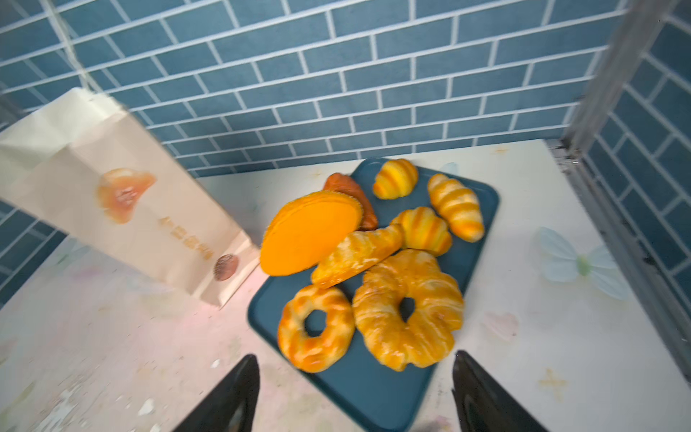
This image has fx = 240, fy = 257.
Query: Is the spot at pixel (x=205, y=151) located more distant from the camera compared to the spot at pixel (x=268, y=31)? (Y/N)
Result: Y
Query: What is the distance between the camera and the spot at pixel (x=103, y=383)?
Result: ~36.8 centimetres
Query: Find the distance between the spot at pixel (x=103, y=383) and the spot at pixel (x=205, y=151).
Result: ~46.6 centimetres
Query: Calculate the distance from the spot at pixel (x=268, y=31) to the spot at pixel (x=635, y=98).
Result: ~57.4 centimetres
